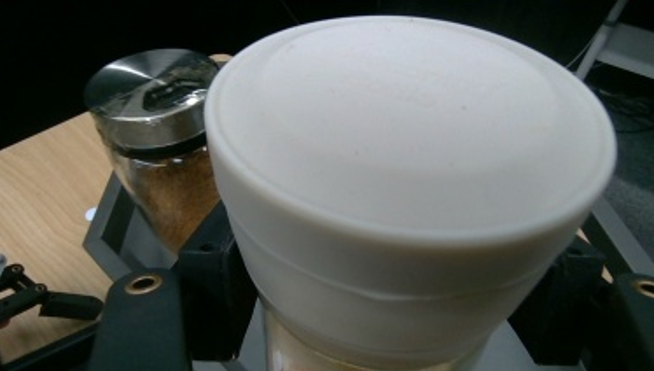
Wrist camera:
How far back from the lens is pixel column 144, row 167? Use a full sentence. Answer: In camera coordinates, pixel column 144, row 167 has a depth of 154 millimetres.
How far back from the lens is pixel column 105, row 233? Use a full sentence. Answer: In camera coordinates, pixel column 105, row 233 has a depth of 207 millimetres.
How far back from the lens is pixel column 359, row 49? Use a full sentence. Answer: In camera coordinates, pixel column 359, row 49 has a depth of 67 millimetres.
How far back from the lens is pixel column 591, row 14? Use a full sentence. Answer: In camera coordinates, pixel column 591, row 14 has a depth of 1698 millimetres.
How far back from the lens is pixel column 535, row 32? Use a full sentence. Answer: In camera coordinates, pixel column 535, row 32 has a depth of 1813 millimetres.
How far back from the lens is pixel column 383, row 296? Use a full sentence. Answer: In camera coordinates, pixel column 383, row 296 has a depth of 51 millimetres.
